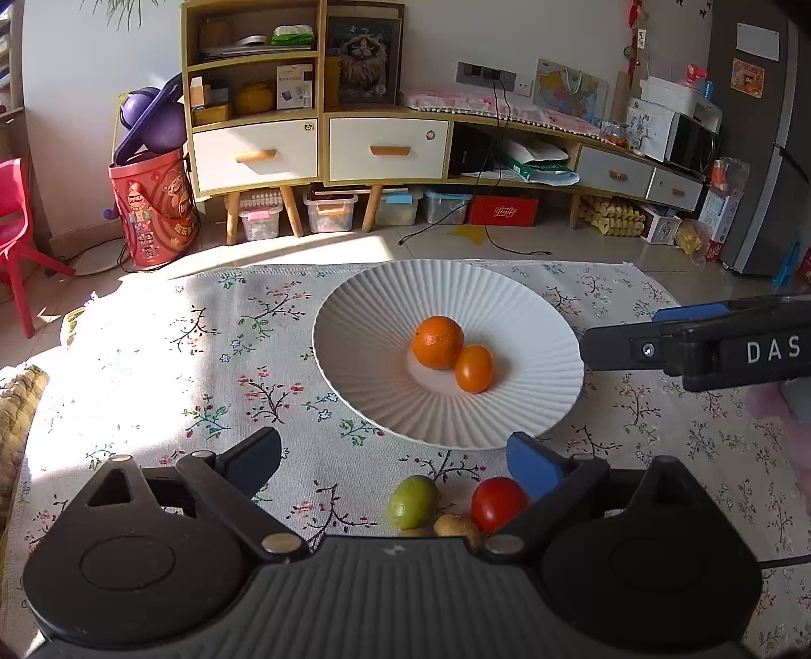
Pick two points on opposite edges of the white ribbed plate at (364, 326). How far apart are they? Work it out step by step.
Real size ≈ 20.2 cm
Edge pixels: (315, 319), (580, 389)
Size in pixels = √((580 − 315)² + (389 − 319)²) = 274 px
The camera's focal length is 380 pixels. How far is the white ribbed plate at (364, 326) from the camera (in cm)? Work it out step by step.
Depth = focal length × real size / size in pixels = 380 × 20.2 / 274 = 28.0 cm
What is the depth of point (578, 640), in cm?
3.5
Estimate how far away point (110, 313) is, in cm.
31.6
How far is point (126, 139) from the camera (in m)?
0.746
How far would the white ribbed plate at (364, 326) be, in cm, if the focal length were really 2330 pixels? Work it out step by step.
Depth = focal length × real size / size in pixels = 2330 × 20.2 / 274 = 171.8 cm
